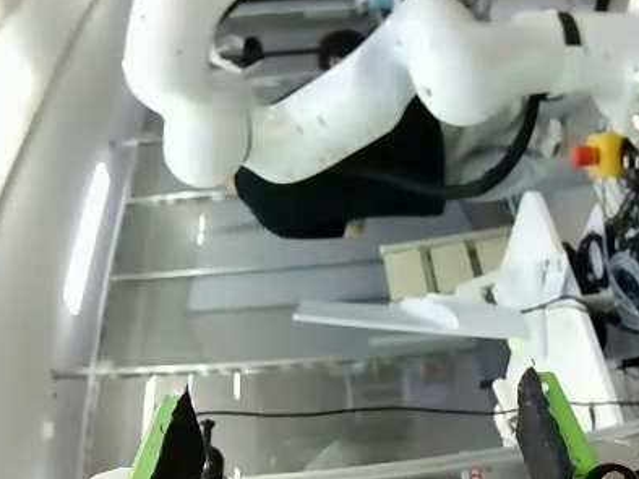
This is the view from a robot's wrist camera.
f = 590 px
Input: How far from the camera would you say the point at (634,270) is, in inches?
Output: 32.7 inches.
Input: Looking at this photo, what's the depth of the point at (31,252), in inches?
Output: Depth: 104.0 inches.
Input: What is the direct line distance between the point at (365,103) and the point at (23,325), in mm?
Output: Roughly 2343 millimetres.
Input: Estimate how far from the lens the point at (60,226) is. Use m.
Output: Estimated at 2.953 metres.
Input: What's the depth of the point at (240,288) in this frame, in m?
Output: 3.593 metres from the camera.
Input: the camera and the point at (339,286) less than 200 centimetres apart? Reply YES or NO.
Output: NO
